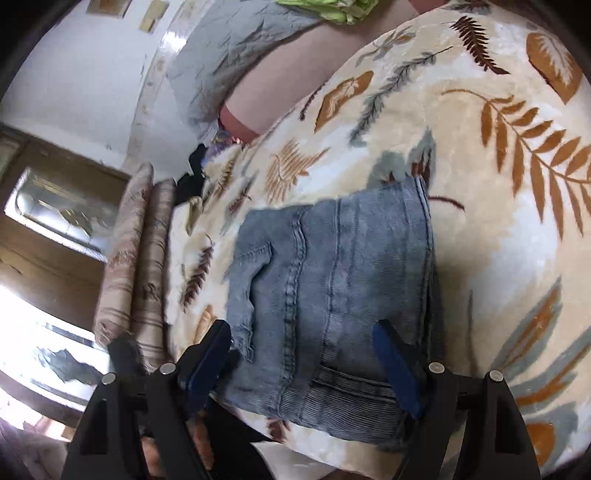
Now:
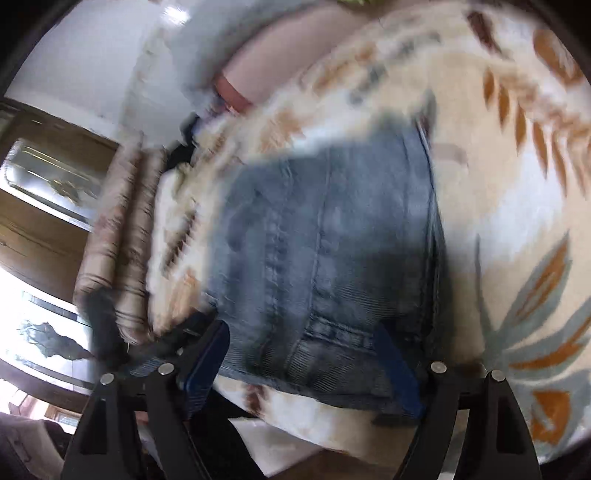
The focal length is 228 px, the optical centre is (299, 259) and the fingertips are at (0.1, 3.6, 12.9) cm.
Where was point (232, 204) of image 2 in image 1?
[245, 244]
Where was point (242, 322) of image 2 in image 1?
[261, 369]
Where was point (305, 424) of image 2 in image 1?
[322, 450]
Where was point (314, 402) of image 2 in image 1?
[328, 435]
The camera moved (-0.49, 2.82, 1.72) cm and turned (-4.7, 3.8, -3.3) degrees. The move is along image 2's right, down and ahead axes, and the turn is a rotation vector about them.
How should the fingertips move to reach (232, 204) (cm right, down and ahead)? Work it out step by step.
Same point in image 1: (245, 244)
Lens distortion: too large to triangulate
Depth by eye ≈ 22.1 cm
Right of the camera ≈ -6.9 cm
Down from the camera ≈ -5.6 cm
From the fingertips = (right, down, depth) − fingertips = (-6.9, -5.6, 22.1) − (0.1, 3.6, 12.9) = (-7.0, -9.2, 9.2) cm
Would the fingertips close on that exact spot? no
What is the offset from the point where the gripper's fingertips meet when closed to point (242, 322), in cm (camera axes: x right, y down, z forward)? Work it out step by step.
Same point in image 1: (261, 369)
Lens distortion: too large to triangulate
Depth by eye ≈ 16.1 cm
Right of the camera ≈ -4.2 cm
Down from the camera ≈ 4.6 cm
From the fingertips = (right, down, depth) − fingertips = (-4.2, 4.6, 16.1) − (0.1, 3.6, 12.9) = (-4.3, 1.0, 3.2) cm
Would the fingertips close on that exact spot? no
